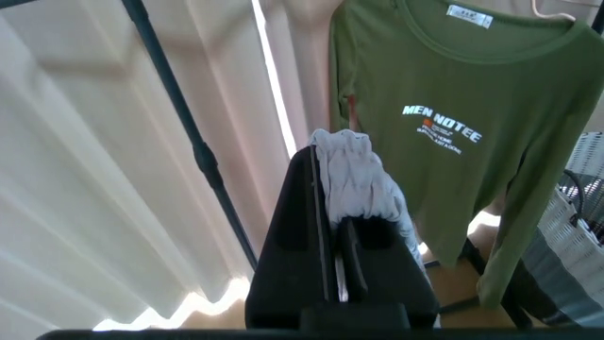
<question>is the point at [598, 273] further away than 100 cm from cam
Write 1 for yes and 0 for no.</question>
<answer>0</answer>
<question>If I'm looking through this camera, how far away is the point at [459, 213]? Report lengths in cm.</question>
<answer>Roughly 63.1 cm.</answer>
<question>At what distance from the camera does the point at [398, 144] appear? Report lengths in cm.</question>
<answer>64.8 cm or so.</answer>
<question>What distance is the point at [96, 288] from the camera at? Report lengths in cm.</question>
<answer>Close to 102.5 cm.</answer>
